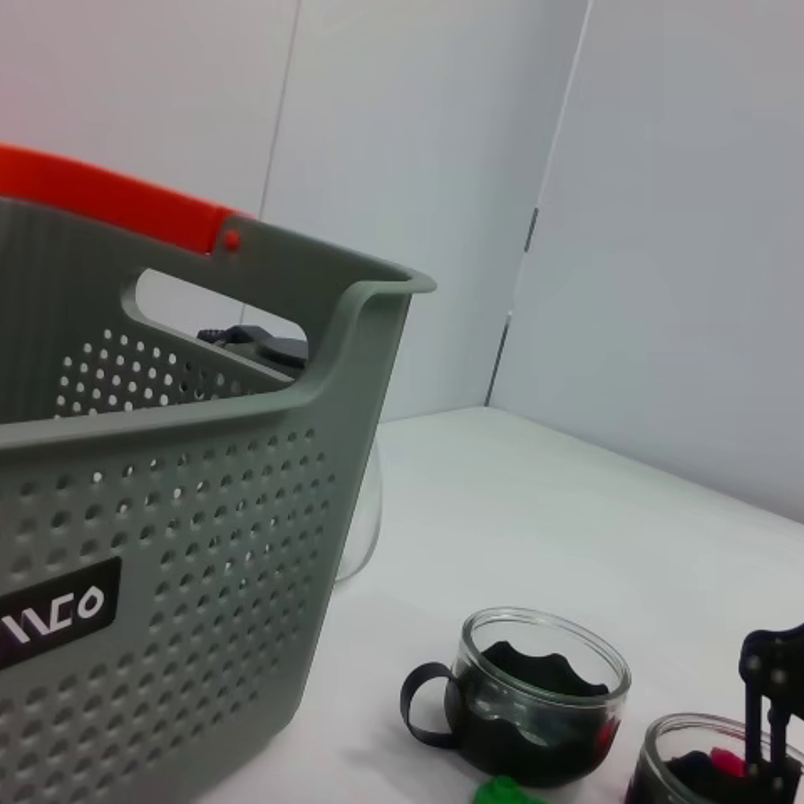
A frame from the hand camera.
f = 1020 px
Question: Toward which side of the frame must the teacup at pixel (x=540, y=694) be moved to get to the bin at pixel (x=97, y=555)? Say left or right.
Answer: Left.

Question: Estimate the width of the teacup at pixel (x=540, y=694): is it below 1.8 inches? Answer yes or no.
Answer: No.

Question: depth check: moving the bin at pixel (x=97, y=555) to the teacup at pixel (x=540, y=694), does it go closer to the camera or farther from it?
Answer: Farther.

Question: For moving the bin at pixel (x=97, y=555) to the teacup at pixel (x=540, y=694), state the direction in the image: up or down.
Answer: Down.

